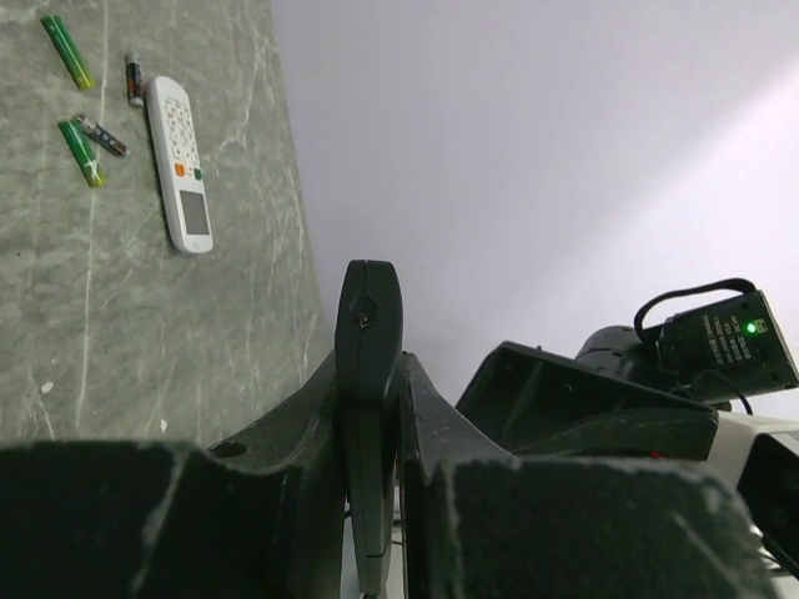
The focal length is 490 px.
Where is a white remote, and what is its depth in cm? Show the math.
Position in the image: (170, 125)
Edges: (163, 76), (194, 252)
Size in the image = √((194 - 163)² + (252 - 76)²) = 179 px
True size ≈ 14.3 cm
Distance from the camera = focal length × true size / size in the image = 490 × 14.3 / 179 = 39.1 cm
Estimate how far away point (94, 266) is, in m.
0.323
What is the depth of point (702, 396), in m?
0.271
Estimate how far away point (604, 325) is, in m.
0.770
